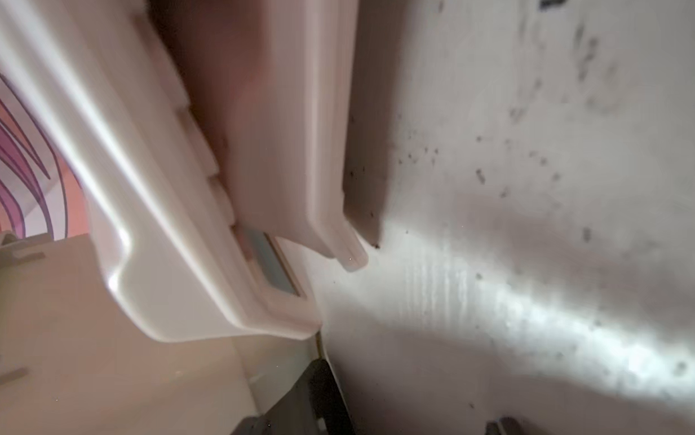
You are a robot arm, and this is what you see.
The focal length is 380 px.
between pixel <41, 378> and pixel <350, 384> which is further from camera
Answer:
Pixel <350, 384>, it's more distant.
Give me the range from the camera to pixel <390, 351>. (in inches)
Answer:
Maybe 5.8 in.
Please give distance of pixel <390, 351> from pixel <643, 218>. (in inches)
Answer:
Roughly 4.4 in.
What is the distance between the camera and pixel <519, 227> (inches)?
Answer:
2.9 in or so.
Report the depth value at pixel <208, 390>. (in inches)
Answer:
It's 6.9 in away.
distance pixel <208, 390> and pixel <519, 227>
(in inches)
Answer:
6.2 in
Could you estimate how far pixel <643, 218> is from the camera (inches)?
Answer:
I'd estimate 2.1 in.
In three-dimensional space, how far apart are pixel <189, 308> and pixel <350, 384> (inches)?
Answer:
~5.6 in
